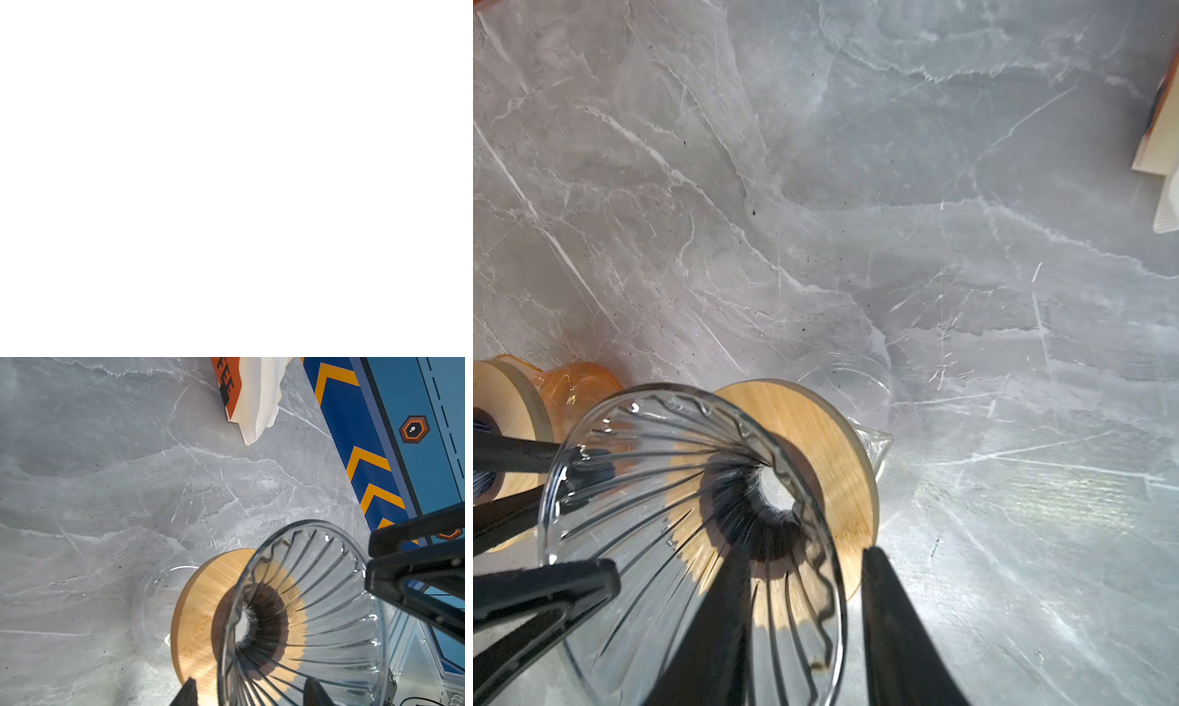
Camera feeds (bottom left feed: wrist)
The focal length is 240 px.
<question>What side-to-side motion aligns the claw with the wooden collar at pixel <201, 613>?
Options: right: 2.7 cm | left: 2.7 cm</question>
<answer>left: 2.7 cm</answer>
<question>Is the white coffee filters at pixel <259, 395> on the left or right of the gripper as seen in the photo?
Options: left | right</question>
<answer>right</answer>
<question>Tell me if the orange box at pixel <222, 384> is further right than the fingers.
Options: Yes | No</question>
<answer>No</answer>
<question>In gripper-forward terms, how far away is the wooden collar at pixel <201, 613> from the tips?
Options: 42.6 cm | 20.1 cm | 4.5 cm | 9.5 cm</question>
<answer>4.5 cm</answer>
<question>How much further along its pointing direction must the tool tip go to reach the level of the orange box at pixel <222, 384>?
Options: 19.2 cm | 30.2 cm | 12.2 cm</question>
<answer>30.2 cm</answer>
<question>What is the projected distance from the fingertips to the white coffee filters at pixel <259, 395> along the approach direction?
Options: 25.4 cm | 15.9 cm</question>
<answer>25.4 cm</answer>
